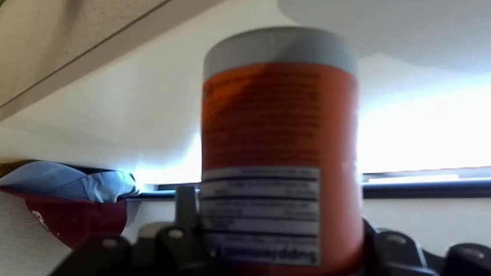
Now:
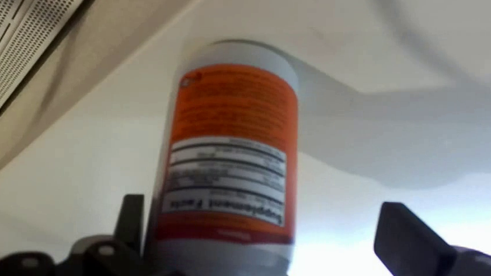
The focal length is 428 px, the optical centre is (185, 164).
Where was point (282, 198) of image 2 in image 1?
moved
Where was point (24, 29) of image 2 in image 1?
out of view
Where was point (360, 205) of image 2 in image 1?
[425, 94]
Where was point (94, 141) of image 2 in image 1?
[173, 66]
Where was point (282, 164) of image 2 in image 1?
moved
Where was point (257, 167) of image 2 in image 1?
moved
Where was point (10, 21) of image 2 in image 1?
out of view
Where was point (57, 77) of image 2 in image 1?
out of view
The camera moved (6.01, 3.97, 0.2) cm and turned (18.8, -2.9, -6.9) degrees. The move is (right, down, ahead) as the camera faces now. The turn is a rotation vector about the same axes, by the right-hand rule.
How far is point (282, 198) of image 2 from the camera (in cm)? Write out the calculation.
Match in image 1: it moved, so can't triangulate
Depth by eye ≈ 14.0 cm
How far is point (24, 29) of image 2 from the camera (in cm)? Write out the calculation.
Match in image 1: out of view, so can't triangulate
Depth by eye ≈ 44.2 cm
